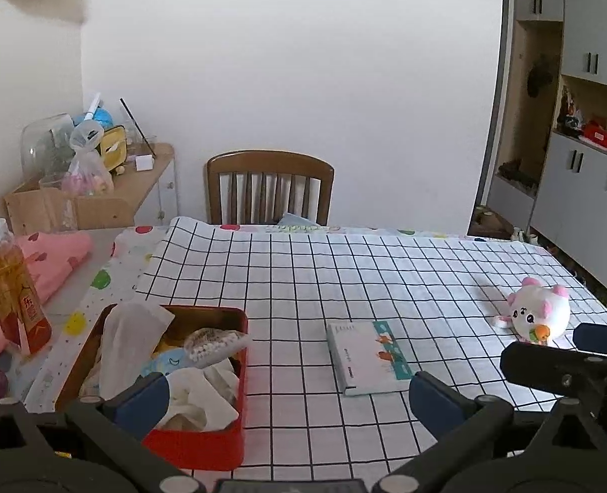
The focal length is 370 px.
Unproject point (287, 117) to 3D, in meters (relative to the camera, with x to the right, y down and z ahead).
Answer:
(-0.055, -0.480, 1.337)

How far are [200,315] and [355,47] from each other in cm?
119.4

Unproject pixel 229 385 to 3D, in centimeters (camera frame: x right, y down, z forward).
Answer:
(-7.2, 13.3, 33.9)

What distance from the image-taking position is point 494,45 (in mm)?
1276

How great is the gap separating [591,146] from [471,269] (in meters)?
2.167

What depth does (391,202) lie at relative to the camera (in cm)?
155.1

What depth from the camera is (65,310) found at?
498mm

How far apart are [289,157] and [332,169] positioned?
0.154 metres

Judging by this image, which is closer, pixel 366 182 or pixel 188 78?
pixel 188 78

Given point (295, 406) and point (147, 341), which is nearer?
point (147, 341)

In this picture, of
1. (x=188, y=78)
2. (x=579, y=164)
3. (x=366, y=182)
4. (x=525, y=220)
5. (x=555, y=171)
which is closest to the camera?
(x=188, y=78)

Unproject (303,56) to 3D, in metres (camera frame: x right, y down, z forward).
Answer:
(0.006, -0.690, 1.239)

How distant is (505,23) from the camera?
250.7cm

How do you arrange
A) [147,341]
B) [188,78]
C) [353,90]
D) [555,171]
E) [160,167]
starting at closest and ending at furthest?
[147,341] < [160,167] < [188,78] < [353,90] < [555,171]

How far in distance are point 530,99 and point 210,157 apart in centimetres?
292.5

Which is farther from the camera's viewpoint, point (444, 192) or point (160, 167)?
point (444, 192)

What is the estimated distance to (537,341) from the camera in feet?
1.538

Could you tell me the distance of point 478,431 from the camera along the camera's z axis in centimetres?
7.2

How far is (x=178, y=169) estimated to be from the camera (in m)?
1.354

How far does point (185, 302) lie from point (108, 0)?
121.4 centimetres

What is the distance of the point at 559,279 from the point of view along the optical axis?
0.701m

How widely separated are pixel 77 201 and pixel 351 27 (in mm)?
1089

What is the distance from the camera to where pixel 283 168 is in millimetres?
1303
